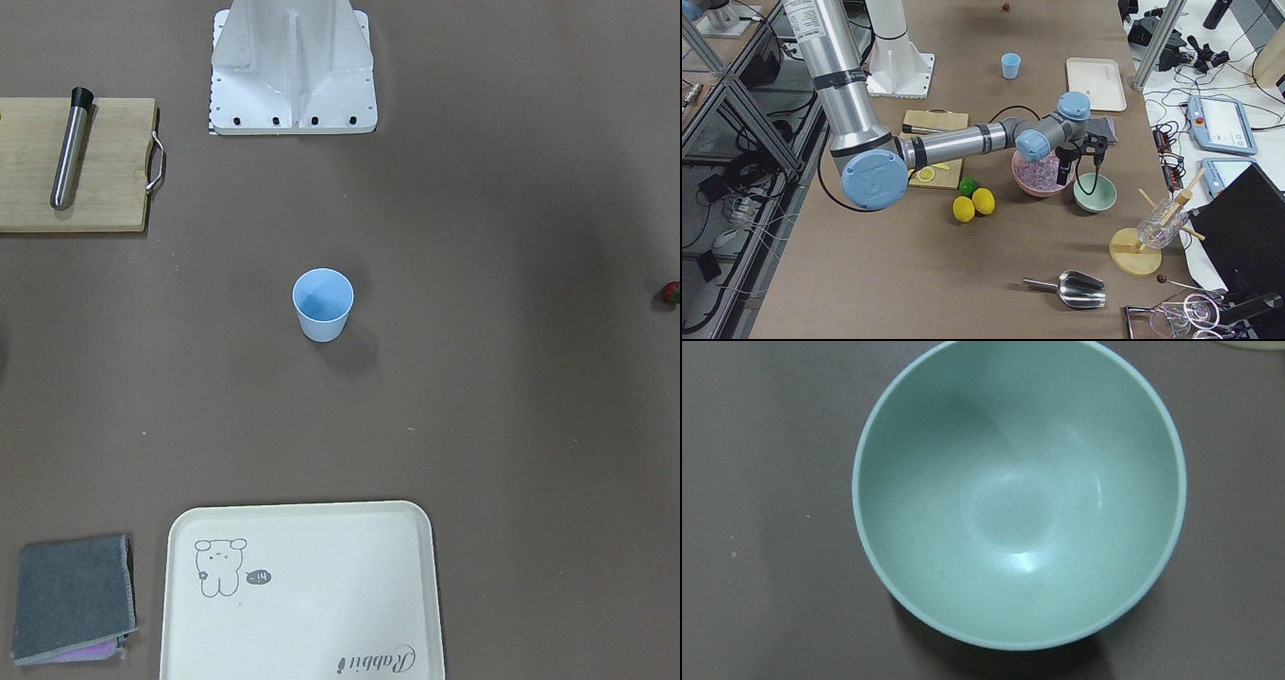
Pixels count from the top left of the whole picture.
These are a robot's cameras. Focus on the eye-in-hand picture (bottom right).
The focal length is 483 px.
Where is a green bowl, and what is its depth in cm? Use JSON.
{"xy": [1016, 484], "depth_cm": 24.9}
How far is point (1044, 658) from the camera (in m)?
0.244
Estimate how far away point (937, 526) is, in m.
0.243
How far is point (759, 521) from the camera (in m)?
0.265
